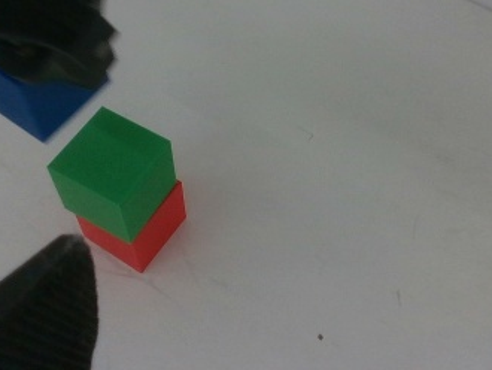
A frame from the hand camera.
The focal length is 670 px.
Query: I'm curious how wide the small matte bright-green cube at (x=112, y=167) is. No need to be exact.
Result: around 6 cm
